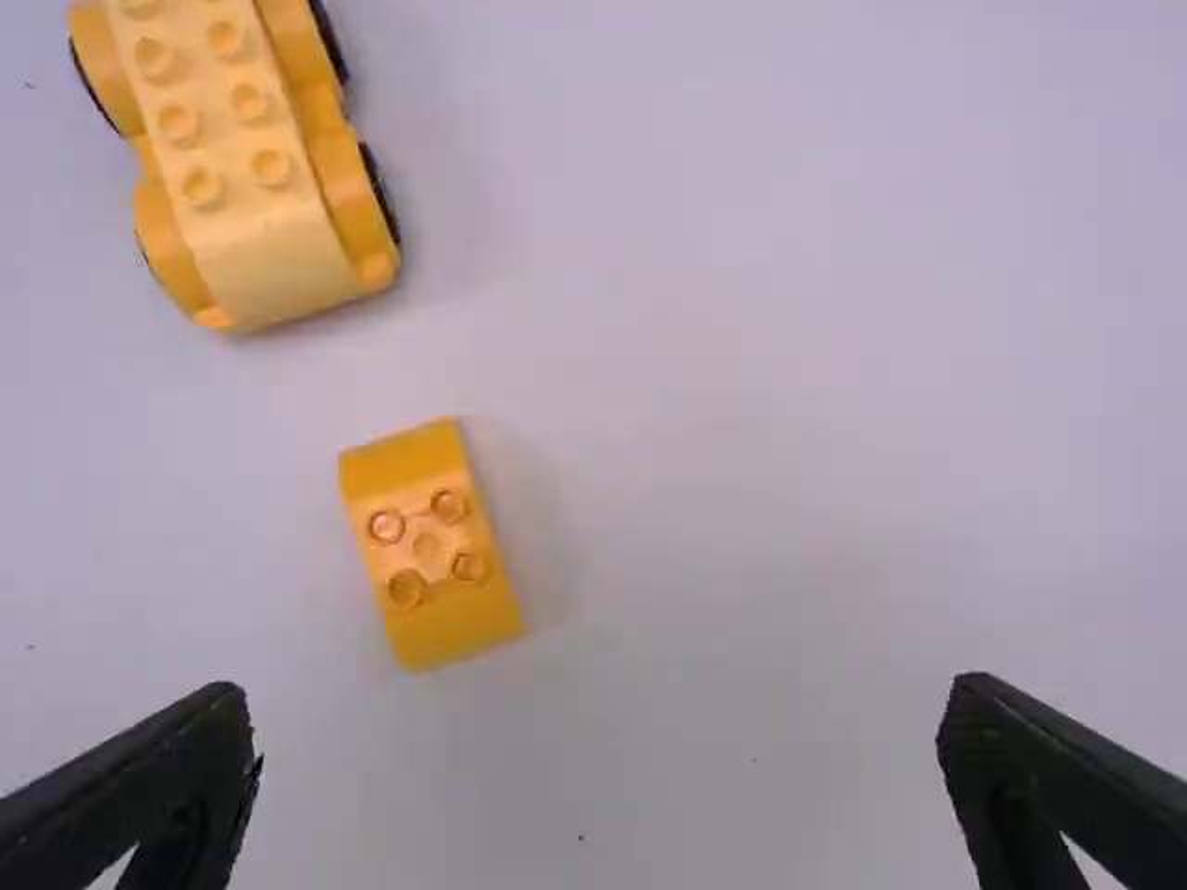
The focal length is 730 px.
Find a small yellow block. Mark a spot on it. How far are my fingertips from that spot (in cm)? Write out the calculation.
Where the fingertips would meet: at (601, 720), depth ≈ 9.5 cm
Small yellow block: at (410, 492), depth ≈ 18.0 cm
Ahead = object depth − fingertip depth = 18.0 − 9.5 = 8.5 cm
Right of the fingertips ≈ -4.6 cm
Down from the fingertips ≈ -2.5 cm
Distance = √(ahead² + right² + down²) = √(8.5² + (-4.6)² + (-2.5)²) = 10.0 cm
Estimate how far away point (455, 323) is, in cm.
20.7
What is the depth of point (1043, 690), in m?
0.217
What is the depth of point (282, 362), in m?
0.202
